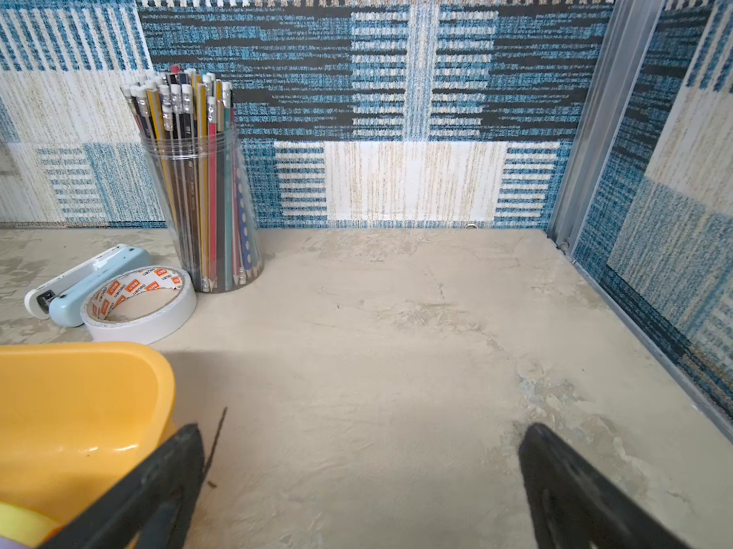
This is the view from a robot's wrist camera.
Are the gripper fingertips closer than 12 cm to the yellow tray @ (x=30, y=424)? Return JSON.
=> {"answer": false}
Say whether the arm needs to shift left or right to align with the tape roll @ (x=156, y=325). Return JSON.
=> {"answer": "left"}
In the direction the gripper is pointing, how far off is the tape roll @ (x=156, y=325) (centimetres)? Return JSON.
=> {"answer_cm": 17.3}
